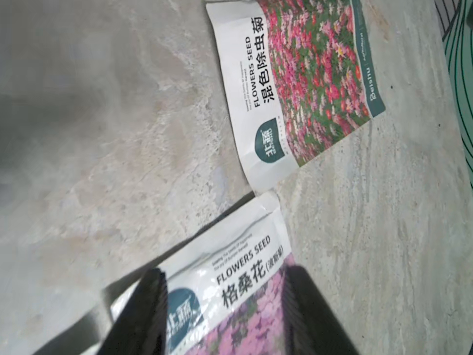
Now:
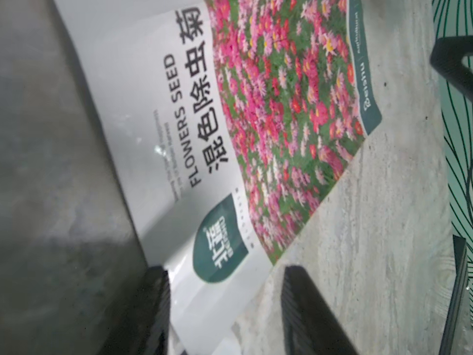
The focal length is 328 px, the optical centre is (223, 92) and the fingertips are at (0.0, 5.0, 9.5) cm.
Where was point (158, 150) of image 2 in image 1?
[241, 81]
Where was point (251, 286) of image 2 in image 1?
[286, 171]
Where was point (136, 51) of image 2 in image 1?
[233, 33]
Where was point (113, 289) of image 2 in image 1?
[220, 141]
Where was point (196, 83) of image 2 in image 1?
[259, 54]
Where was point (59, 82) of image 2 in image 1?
[206, 42]
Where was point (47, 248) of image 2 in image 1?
[198, 110]
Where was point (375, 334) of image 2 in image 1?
[388, 278]
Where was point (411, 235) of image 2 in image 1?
[426, 217]
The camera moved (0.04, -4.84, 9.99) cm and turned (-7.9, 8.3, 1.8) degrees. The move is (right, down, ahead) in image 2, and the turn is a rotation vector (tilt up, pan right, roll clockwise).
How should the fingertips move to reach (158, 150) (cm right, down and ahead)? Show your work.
Match in image 1: (241, 81)
Lens distortion: small
With the camera's turn undone = (241, 81) rotated by (7.9, -8.3, -1.8) degrees = (192, 35)
Parallax in y = 35 - 150 = -115 px
Pixels from centre = 35 - 92 = -57 px
Depth = (focal length × move down - pixels from centre × move ahead) / parallax = (328 × (-4.84) - (-57) × 9.99) / (-115) = (-1587.52 - (-569.43)) / (-115) = -1018.09 / (-115) = 8.9 cm
Right of the camera = (x - centre x) × depth / focal length = (158 - 223) × 8.9 / 328 = -1.8 cm
Down from the camera = (y - centre y) × depth / focal length = (150 - 92) × 8.9 / 328 = 1.6 cm
Offset = (right, down, depth) - fingertips = (-1.8, 1.6, 8.9) - (0.0, 5.0, 9.5) = (-1.8, -3.4, -0.6) cm
If I closed now, would that point be between the fingertips? no
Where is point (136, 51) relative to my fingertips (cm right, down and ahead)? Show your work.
Match in image 1: (233, 33)
Lens distortion: small, but non-square pixels can throw off triangulation
Depth ≈ 8.9 cm
Right of the camera = (x - centre x) × depth / focal length = (136 - 223) × 8.9 / 328 = -2.4 cm
Down from the camera = (y - centre y) × depth / focal length = (51 - 92) × 8.9 / 328 = -1.1 cm
Offset = (right, down, depth) - fingertips = (-2.4, -1.1, 8.9) - (0.0, 5.0, 9.5) = (-2.4, -6.1, -0.6) cm
If I closed now, would that point be between the fingertips? no
